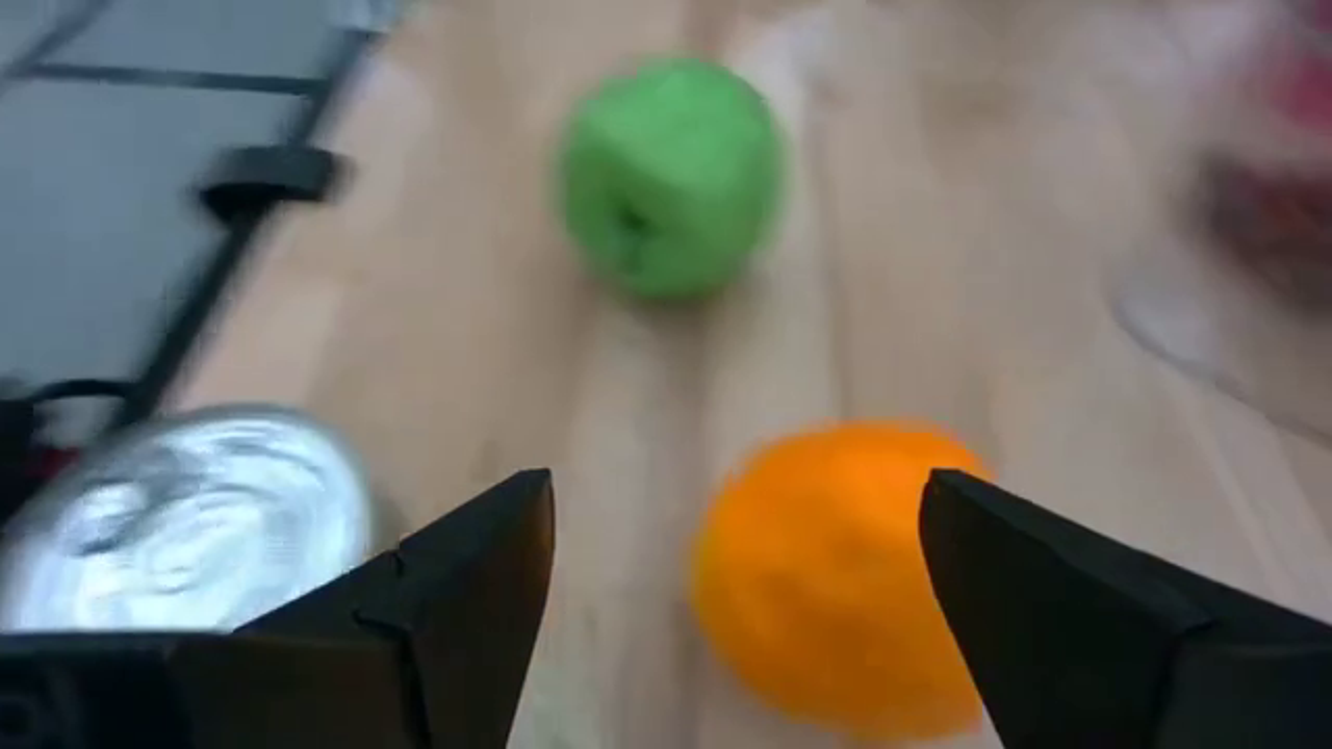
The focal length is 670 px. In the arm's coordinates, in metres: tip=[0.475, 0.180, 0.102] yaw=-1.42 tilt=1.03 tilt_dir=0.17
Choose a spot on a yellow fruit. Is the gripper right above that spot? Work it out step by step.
Yellow fruit: at (816, 606)
Spot straight below the gripper: (731, 562)
Error right in the image ≈ 0.016 m
Error up in the image ≈ -0.009 m
Image right, in the arm's axes = (cos(yaw), sin(yaw)) = (cos(-1.42), sin(-1.42)) = (0.150, -0.989)
Image up, in the arm's axes = (-sin(yaw), cos(yaw)) = (0.989, 0.150)
Move = error right * image right + error up * image up = 0.016 * (0.150, -0.989) + (-0.009) * (0.989, 0.150) = (-0.007, -0.017) m
New position = tip + move = (0.475, 0.180) + (-0.007, -0.017) = (0.468, 0.163) m
Length of the move = sqrt((-0.007)^2 + (-0.017)^2) = 0.018 m
Lined up (within 0.02 m)? 0.018 < 0.02, so yes
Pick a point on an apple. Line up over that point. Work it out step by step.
Apple: at (673, 138)
Spot straight below the gripper: (731, 562)
Error right in the image ≈ -0.010 m
Error up in the image ≈ 0.119 m
Image right, in the arm's axes = (cos(yaw), sin(yaw)) = (cos(-1.42), sin(-1.42)) = (0.150, -0.989)
Image up, in the arm's axes = (-sin(yaw), cos(yaw)) = (0.989, 0.150)
Move = error right * image right + error up * image up = -0.010 * (0.150, -0.989) + 0.119 * (0.989, 0.150) = (0.116, 0.028) m
New position = tip + move = (0.475, 0.180) + (0.116, 0.028) = (0.591, 0.208) m
Length of the move = sqrt(0.116^2 + 0.028^2) = 0.119 m
Lined up before the move (within 0.02 m)? 0.119 >= 0.02, so no
